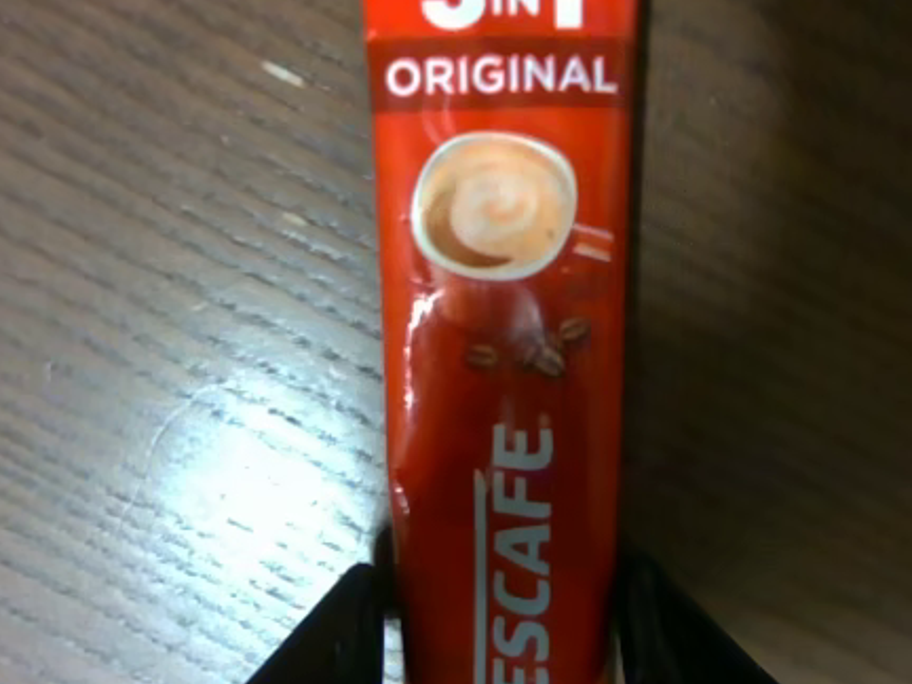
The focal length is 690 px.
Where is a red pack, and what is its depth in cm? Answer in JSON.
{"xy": [501, 74], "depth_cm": 7.5}
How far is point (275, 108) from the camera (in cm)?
8.6
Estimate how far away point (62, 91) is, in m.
0.087
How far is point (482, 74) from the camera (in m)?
0.075
